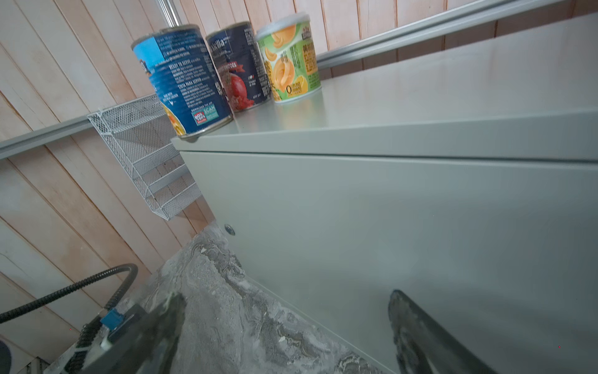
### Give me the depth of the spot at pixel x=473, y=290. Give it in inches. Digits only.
5.7

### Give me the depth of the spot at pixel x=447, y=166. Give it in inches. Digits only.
4.6

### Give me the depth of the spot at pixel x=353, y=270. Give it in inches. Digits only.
8.8

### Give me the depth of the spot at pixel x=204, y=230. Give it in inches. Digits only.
29.8

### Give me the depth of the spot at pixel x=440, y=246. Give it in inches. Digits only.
5.7

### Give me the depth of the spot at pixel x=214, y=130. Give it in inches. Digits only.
11.1

